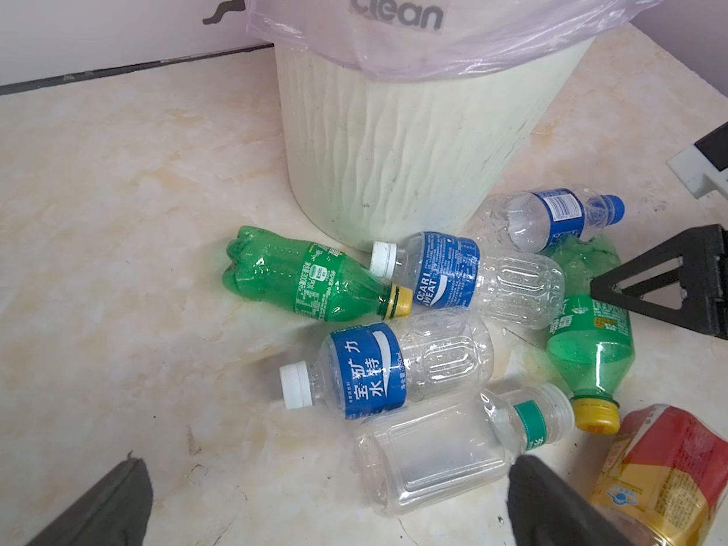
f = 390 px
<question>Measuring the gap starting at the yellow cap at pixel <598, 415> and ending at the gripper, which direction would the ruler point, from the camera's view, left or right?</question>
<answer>left</answer>
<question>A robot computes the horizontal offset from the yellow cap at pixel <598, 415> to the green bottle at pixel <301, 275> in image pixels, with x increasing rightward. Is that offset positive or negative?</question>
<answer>negative</answer>
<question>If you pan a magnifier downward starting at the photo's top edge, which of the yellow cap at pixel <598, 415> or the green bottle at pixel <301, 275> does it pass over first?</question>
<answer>the green bottle</answer>
